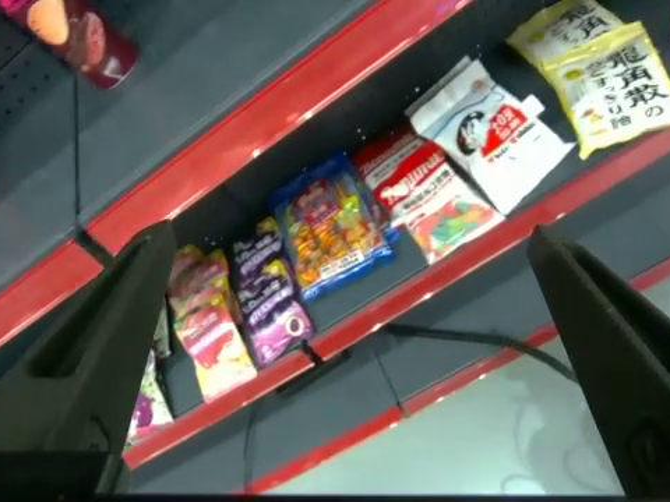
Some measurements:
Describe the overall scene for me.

A tilted view of dark store-style shelves with red front edges, holding a row of colourful packaged sweets or snacks. Black gripper fingers come in from the left and right sides, and a pale floor shows at the lower right.

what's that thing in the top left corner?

It's a dark red cylindrical container, like a can or cup, with orange and pink fruit-like pictures on it.

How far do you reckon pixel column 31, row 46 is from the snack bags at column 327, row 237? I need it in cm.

Around 47.1 cm.

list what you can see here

Packaged snack bags, shelves with red edging, a red container, black cables, gripper fingers

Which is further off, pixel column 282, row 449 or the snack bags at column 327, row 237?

Pixel column 282, row 449.

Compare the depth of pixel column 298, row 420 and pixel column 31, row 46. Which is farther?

Pixel column 298, row 420.

